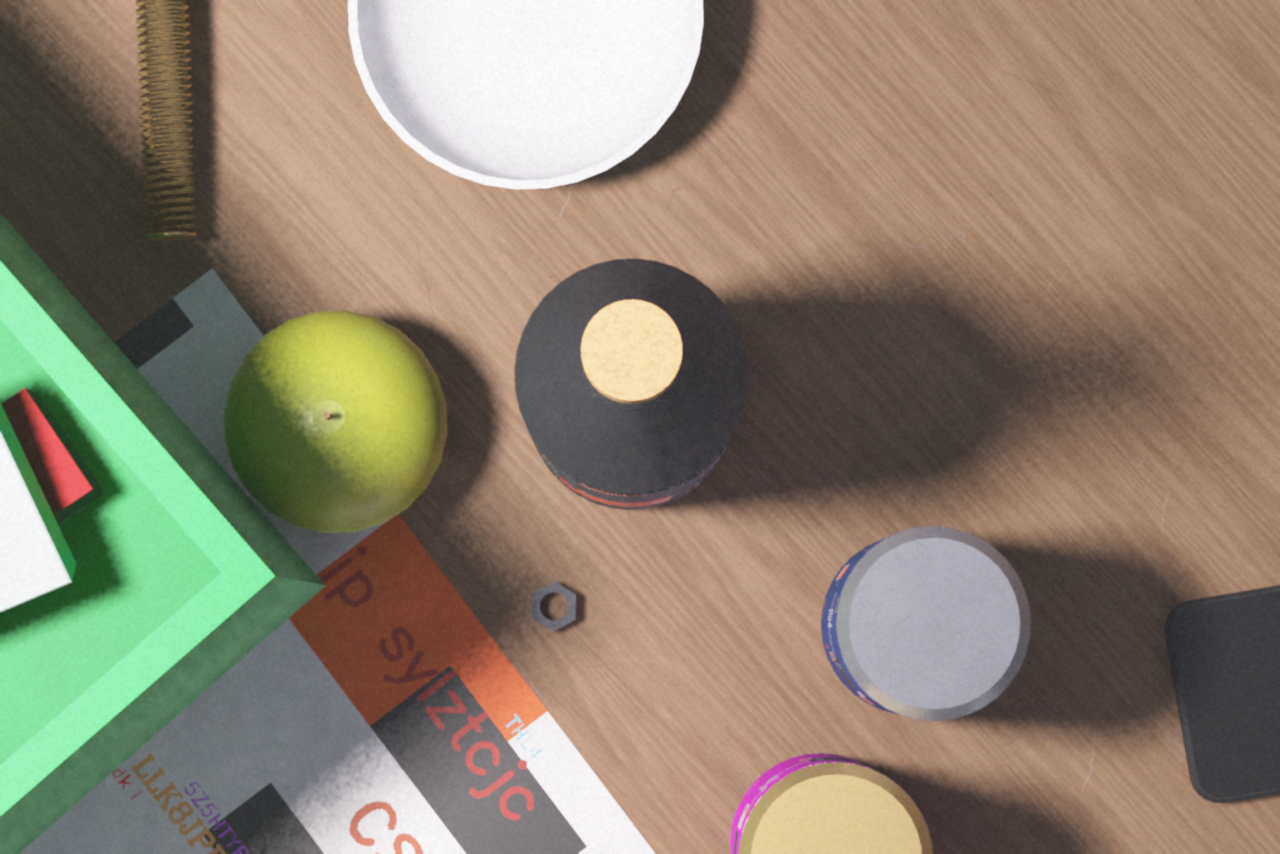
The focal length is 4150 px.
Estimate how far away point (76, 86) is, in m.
1.535
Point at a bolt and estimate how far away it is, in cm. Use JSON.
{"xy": [166, 119], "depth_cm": 150.1}
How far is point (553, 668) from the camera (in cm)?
152.5
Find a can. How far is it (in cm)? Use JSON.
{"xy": [926, 623], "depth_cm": 140.4}
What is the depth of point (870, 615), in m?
1.404
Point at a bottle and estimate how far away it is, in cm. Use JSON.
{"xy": [631, 382], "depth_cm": 122.8}
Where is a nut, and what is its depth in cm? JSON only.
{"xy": [542, 594], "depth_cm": 151.7}
